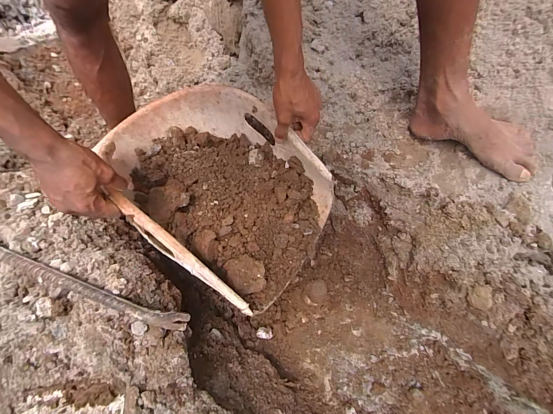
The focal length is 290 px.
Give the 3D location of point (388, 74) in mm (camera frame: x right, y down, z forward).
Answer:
(241, -285, 621)

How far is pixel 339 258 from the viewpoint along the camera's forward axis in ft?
2.332

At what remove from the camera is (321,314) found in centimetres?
66.3

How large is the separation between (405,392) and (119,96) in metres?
0.840

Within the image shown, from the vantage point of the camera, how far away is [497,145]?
1.669 ft

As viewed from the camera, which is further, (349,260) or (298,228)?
(349,260)

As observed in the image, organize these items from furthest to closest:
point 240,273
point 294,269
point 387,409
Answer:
point 387,409 > point 294,269 > point 240,273

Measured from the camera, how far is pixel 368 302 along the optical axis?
2.184 feet

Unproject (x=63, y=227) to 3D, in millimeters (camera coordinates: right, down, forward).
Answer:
(-381, 37, 515)

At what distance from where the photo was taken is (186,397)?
1.270 ft

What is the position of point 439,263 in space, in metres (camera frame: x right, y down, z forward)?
(0.304, 0.105, 0.537)

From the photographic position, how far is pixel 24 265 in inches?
18.28

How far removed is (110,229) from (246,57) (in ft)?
1.793

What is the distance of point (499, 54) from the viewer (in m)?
0.549

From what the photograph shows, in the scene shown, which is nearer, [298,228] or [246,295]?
[246,295]

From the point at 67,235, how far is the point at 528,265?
85.8 centimetres

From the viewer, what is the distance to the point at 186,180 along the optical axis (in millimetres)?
555

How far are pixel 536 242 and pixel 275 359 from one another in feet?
1.747

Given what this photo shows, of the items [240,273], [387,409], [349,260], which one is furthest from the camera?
[349,260]

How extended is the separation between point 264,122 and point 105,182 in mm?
285

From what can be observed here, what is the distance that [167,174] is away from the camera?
57.9cm

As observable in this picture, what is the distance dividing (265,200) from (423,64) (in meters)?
0.360

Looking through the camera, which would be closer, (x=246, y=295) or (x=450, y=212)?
(x=246, y=295)
